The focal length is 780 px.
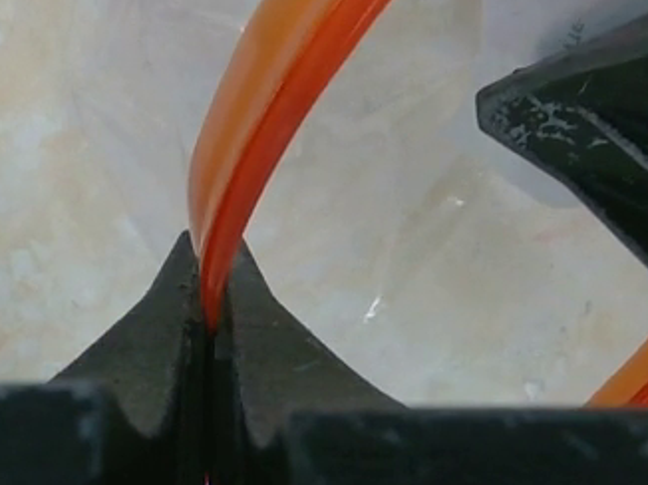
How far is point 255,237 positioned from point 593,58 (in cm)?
25.5

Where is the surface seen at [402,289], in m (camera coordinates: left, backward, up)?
(-0.036, -0.380, -0.021)

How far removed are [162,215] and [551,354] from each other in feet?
0.640

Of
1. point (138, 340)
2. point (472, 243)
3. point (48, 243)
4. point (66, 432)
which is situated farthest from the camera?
point (48, 243)

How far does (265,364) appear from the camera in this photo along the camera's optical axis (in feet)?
0.292

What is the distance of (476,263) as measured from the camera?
376mm

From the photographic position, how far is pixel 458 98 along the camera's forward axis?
378mm

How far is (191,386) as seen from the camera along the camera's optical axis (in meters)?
0.081

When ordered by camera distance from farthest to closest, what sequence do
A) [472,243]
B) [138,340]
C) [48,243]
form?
[48,243]
[472,243]
[138,340]

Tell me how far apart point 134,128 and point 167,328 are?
0.317 meters

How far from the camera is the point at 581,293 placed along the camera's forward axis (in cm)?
37.1

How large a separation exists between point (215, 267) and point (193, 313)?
1.3 cm

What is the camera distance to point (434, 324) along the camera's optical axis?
1.241ft

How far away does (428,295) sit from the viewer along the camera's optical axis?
37.9cm

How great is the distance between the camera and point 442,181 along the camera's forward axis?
0.378 m

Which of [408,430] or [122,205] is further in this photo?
[122,205]

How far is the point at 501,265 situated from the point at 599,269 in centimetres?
4.1

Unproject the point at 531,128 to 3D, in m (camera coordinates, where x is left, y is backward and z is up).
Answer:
(-0.044, -0.175, 0.025)

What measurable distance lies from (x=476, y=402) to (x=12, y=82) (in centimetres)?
28.9

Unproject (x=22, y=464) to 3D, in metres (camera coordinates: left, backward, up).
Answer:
(0.013, -0.032, -0.009)

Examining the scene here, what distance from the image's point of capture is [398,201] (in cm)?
38.0

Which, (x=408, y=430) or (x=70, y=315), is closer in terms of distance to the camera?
(x=408, y=430)

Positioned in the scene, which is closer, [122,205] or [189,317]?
[189,317]
